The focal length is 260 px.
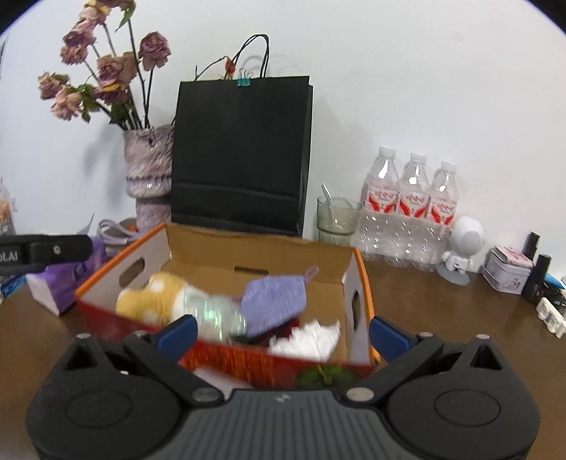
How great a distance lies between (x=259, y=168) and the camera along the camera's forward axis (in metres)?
0.430

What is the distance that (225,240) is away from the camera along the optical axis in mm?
431

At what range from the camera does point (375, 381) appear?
0.061 meters

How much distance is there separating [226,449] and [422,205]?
50.6 cm

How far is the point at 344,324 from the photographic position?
35.0 centimetres

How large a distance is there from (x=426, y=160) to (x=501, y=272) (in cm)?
30.2

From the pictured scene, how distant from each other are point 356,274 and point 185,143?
0.380 m

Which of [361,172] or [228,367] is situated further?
[361,172]

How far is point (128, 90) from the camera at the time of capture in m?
0.354

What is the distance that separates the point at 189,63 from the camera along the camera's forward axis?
46.1 centimetres

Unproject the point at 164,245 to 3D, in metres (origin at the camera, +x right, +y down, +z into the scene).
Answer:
(-0.214, -0.017, 0.439)

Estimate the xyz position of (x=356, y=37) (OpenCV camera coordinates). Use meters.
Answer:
(0.143, -0.430, 0.373)

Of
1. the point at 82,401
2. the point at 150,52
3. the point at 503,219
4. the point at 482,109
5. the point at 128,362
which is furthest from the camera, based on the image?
the point at 503,219

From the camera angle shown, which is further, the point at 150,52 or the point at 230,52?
the point at 230,52

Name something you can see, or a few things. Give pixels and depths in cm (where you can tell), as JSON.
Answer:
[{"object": "white figurine", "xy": [463, 248], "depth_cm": 44.2}, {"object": "purple knitted cloth", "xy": [276, 301]}, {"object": "orange cardboard box", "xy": [364, 280], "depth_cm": 31.9}, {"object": "clear plastic bottle", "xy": [380, 197]}, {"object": "glass", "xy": [336, 216]}]

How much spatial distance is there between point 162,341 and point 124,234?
56.5cm

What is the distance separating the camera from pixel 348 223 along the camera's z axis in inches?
18.99

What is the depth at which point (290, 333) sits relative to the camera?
0.277 meters
